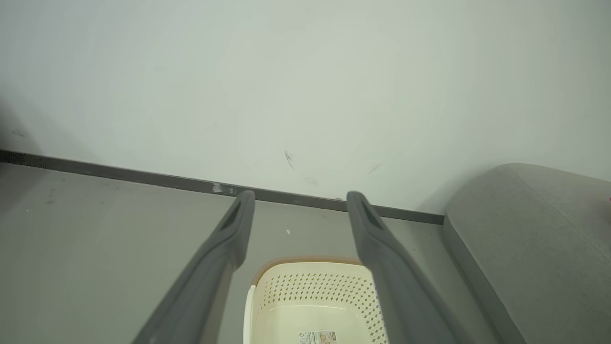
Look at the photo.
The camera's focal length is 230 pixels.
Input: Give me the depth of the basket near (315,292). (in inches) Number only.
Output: 19.6
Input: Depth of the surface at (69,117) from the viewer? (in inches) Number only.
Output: 21.9
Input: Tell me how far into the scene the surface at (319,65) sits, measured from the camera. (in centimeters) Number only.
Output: 49.1
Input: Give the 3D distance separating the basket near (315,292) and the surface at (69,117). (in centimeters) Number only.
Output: 72.1
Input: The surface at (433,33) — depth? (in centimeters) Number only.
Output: 45.1
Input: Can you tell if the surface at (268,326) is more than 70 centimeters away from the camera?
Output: No
